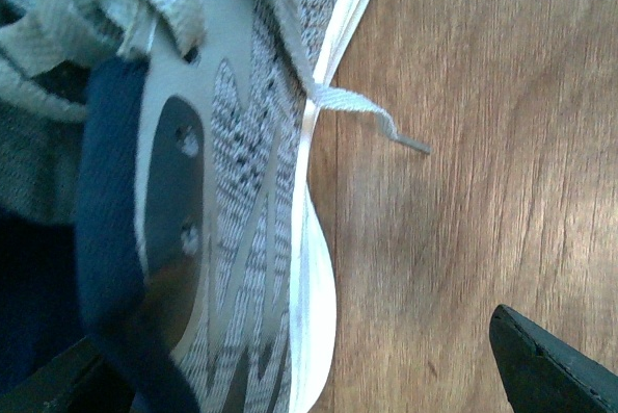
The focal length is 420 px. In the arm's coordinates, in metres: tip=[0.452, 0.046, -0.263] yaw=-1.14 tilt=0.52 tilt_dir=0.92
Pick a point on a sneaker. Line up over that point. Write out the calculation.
Sneaker: pixel (176, 175)
Spot straight below the gripper: (346, 272)
Offset right in the image ≈ -0.013 m
Offset up in the image ≈ 0.032 m
Image right, in the arm's axes = (cos(yaw), sin(yaw)) = (cos(-1.14), sin(-1.14)) = (0.418, -0.909)
Image up, in the arm's axes = (-sin(yaw), cos(yaw)) = (0.909, 0.418)
Move = offset right · image right + offset up · image up = -0.013 · (0.418, -0.909) + 0.032 · (0.909, 0.418) = (0.024, 0.025) m
New position = tip + move = (0.452, 0.046) + (0.024, 0.025) = (0.476, 0.071) m
Distance to move = √(0.024² + 0.025²) = 0.035 m
Already lined up (within 0.02 m)? 0.035 ≥ 0.02, so no
